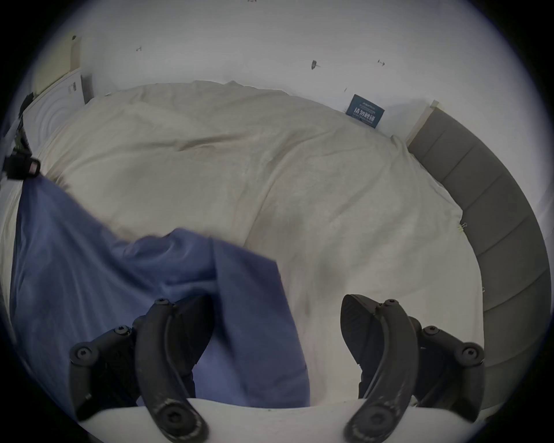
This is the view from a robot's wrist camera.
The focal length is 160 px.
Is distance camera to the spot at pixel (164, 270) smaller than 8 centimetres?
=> No.
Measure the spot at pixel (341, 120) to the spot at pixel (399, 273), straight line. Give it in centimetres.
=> About 52.6 centimetres apart.
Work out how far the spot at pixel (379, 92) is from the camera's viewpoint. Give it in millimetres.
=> Roughly 505 millimetres.
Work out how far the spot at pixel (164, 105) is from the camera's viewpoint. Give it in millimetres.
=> I'd say 291 millimetres.
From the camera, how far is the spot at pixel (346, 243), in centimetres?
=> Roughly 18.3 centimetres.
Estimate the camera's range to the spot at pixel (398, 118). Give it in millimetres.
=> Depth: 570 millimetres.
